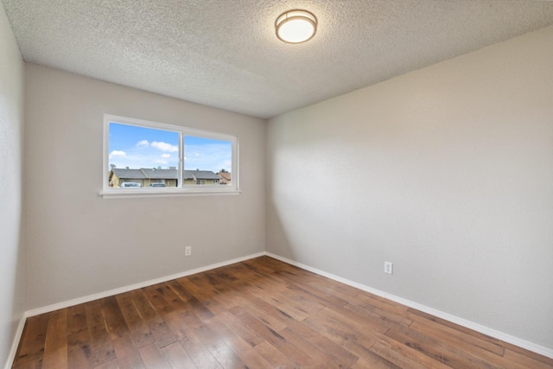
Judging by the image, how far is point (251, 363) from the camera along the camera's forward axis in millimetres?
1654

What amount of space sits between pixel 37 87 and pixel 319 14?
257cm

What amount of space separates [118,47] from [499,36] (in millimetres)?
2958

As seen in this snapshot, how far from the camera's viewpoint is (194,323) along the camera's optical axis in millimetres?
2119

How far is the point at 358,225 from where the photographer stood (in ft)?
9.24

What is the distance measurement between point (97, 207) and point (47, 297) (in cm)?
91

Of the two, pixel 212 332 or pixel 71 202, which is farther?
pixel 71 202

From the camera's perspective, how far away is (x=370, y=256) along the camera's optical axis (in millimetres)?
2711

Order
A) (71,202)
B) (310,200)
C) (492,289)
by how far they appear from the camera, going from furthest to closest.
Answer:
(310,200)
(71,202)
(492,289)

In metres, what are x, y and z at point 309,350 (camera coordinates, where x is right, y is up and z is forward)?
(0.25, -1.23, 1.78)

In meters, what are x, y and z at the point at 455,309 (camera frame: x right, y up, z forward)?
(1.58, -1.11, 2.12)

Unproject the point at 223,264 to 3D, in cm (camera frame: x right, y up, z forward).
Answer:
(-79, -118, 355)

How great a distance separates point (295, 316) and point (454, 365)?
1185 mm

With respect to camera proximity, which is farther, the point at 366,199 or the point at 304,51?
the point at 366,199

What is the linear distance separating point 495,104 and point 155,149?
11.2 feet

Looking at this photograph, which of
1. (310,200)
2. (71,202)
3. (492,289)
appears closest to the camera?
(492,289)

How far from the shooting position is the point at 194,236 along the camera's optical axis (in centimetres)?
327

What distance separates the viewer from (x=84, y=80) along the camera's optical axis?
2447mm

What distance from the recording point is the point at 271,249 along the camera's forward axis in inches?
158

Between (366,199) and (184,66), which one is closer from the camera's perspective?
(184,66)

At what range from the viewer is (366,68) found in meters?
2.30

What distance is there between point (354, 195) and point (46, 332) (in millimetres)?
3138

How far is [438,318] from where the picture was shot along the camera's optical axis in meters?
2.18
